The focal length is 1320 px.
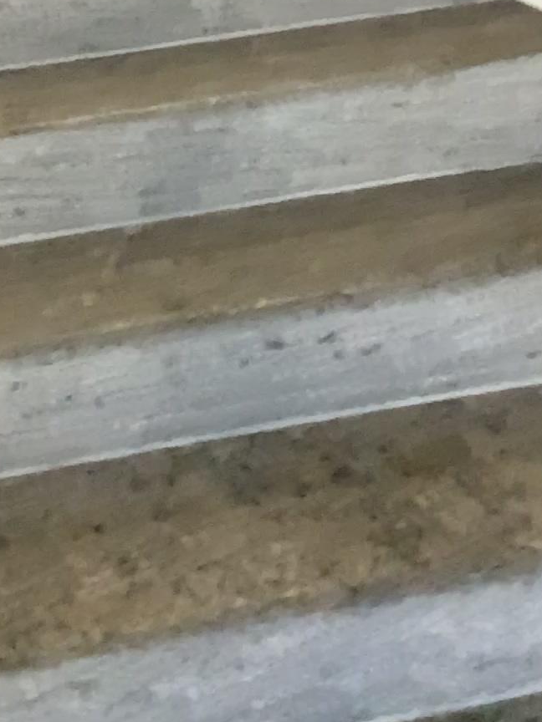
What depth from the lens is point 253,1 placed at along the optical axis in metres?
1.89

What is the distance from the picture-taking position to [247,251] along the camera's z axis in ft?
5.14

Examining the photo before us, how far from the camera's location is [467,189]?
5.59ft

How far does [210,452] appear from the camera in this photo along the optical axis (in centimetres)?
147

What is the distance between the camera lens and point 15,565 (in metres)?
1.30

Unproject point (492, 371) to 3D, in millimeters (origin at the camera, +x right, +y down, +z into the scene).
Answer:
(250, 9, 1547)

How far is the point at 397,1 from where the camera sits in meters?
1.95

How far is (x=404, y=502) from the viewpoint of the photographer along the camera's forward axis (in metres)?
1.37

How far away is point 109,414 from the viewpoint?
1.45m

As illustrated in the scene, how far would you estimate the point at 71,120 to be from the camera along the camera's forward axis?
5.33 feet
